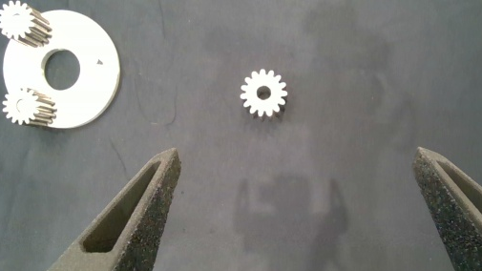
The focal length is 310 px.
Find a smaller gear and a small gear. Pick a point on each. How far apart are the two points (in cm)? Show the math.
Smaller gear: pixel (29, 108), depth ~ 33.8 cm
Small gear: pixel (264, 95), depth ~ 35.1 cm
Gap across the image ~ 26.0 cm
Depth gap = 35.1 - 33.8 = 1.3 cm
Distance = sqrt(gap across the image**2 + depth gap**2) = sqrt(26.0**2 + 1.3**2) = 26.0 cm
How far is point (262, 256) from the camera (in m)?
0.364
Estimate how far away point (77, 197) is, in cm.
37.4
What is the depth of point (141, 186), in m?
0.103
